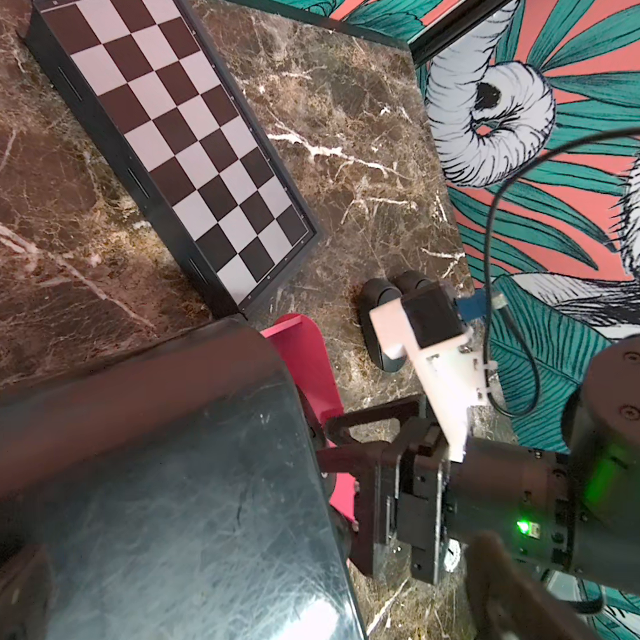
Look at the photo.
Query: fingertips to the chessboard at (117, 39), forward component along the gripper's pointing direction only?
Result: Measured along the approach axis, the fingertips are short of the chessboard at (117, 39) by 11.5 in.
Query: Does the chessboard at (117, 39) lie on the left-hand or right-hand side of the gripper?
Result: With the gripper as reference, the chessboard at (117, 39) sits to the left.
